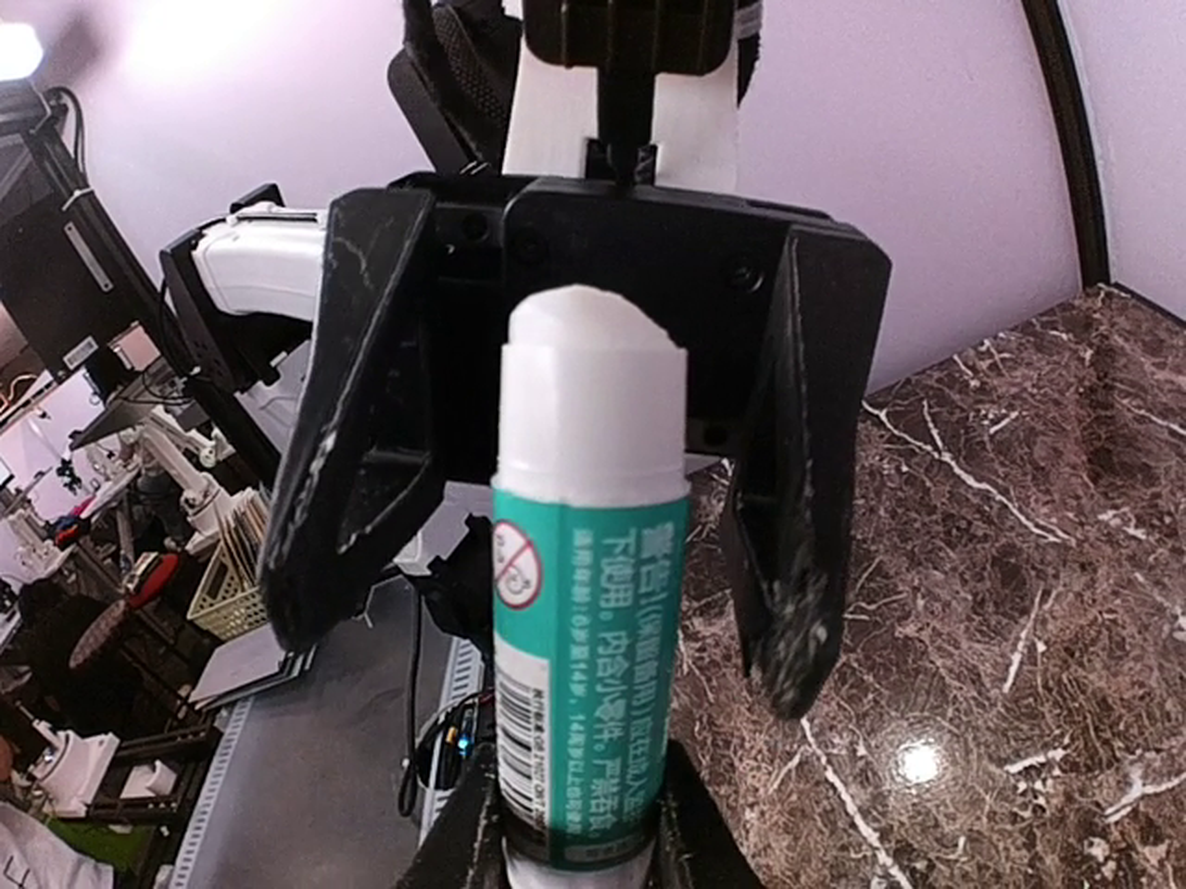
In the robot's view, is the small white cap at 595,378 narrower than 3 cm? (yes/no) -> yes
Work out the camera-relative left/right, up/down and forward/back move that takes the glue stick at 590,486 to the spot where the small white cap at 595,378 is. Answer in centimetres. No need to be exact. -> right by 0, up by 1, back by 0
